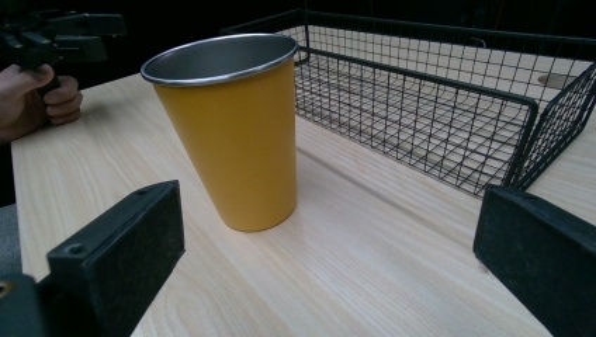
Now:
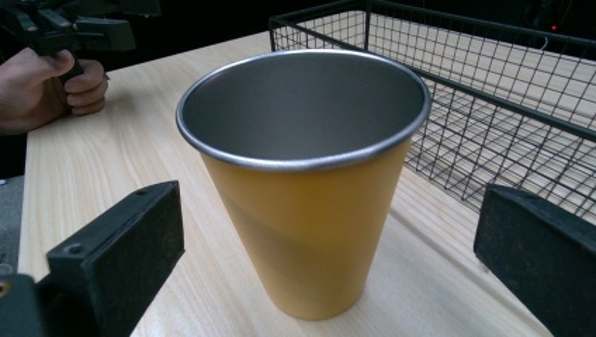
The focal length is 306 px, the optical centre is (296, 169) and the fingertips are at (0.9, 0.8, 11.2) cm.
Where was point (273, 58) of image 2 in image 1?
[208, 42]
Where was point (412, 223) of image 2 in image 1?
[334, 167]
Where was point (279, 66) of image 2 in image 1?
[213, 48]
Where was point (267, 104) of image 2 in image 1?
[209, 76]
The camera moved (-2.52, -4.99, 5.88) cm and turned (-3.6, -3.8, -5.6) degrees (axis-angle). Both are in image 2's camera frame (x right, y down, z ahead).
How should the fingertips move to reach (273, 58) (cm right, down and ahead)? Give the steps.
Match in image 1: (208, 42)
Lens distortion: small
With the camera's turn undone = (208, 42) rotated by (3.6, 3.8, 5.6) degrees = (241, 14)
Shift in y = 14 - 58 = -44 px
Pixels from centre = 14 - 169 = -155 px
Depth = (focal length × move down - pixels from centre × move ahead) / shift = (306 × (-4.99) - (-155) × 5.88) / (-44) = (-1526.94 - (-911.4)) / (-44) = -615.54 / (-44) = 14.0 cm
Right of the camera = (x - centre x) × depth / focal length = (273 - 296) × 14.0 / 306 = -1.1 cm
Down from the camera = (y - centre y) × depth / focal length = (58 - 169) × 14.0 / 306 = -5.1 cm
Offset = (right, down, depth) - fingertips = (-1.1, -5.1, 14.0) - (0.9, 0.8, 11.2) = (-2.0, -5.9, 2.8) cm
If I closed now, would that point be between the fingertips? no
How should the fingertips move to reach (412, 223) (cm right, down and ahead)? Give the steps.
Match in image 1: (334, 167)
Lens distortion: small
With the camera's turn undone = (334, 167) rotated by (3.6, 3.8, 5.6) degrees = (356, 152)
Shift in y = 152 - 223 = -71 px
Pixels from centre = 152 - 169 = -17 px
Depth = (focal length × move down - pixels from centre × move ahead) / shift = (306 × (-4.99) - (-17) × 5.88) / (-71) = (-1526.94 - (-99.96)) / (-71) = -1426.98 / (-71) = 20.1 cm
Right of the camera = (x - centre x) × depth / focal length = (412 - 296) × 20.1 / 306 = 7.6 cm
Down from the camera = (y - centre y) × depth / focal length = (223 - 169) × 20.1 / 306 = 3.5 cm
Offset = (right, down, depth) - fingertips = (7.6, 3.5, 20.1) - (0.9, 0.8, 11.2) = (6.7, 2.7, 8.9) cm
If I closed now, would that point be between the fingertips? no
